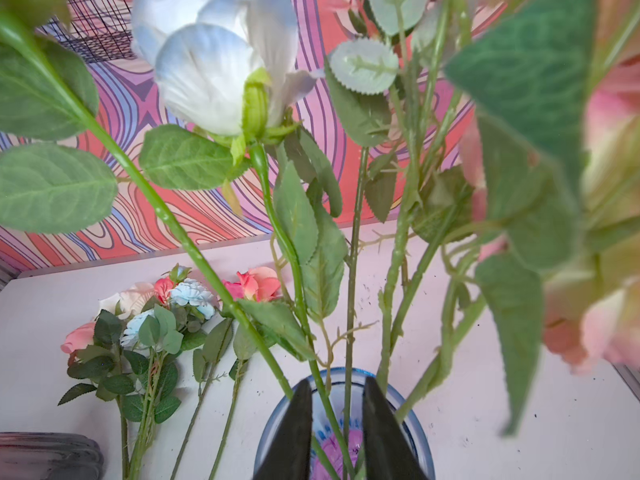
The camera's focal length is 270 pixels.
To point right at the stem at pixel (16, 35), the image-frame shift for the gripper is up.
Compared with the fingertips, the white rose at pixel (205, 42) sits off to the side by 0.044 m to the left.
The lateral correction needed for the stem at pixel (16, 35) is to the left.
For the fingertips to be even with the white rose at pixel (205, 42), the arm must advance 0.056 m.
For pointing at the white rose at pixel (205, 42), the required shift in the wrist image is up.
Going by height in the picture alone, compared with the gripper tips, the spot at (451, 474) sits lower.
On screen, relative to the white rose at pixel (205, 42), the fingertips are lower.
